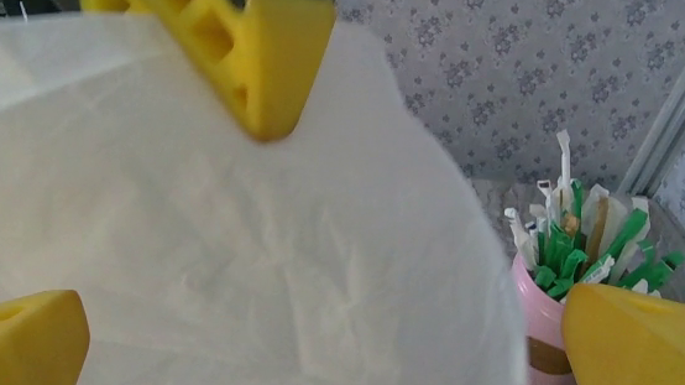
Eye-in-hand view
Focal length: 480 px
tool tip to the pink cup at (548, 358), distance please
445 millimetres
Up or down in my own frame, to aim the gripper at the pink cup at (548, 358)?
down
